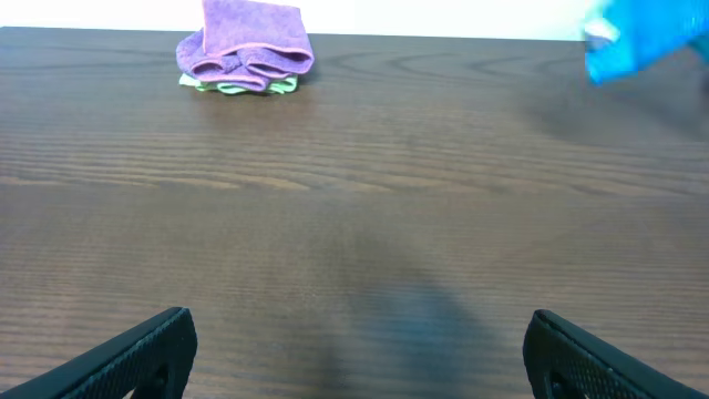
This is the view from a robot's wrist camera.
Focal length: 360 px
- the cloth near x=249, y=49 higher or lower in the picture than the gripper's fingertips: Higher
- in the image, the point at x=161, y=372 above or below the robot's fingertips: Below
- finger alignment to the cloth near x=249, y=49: Left 11.8 cm, then up 4.8 cm
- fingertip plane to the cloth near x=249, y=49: 35.5 cm
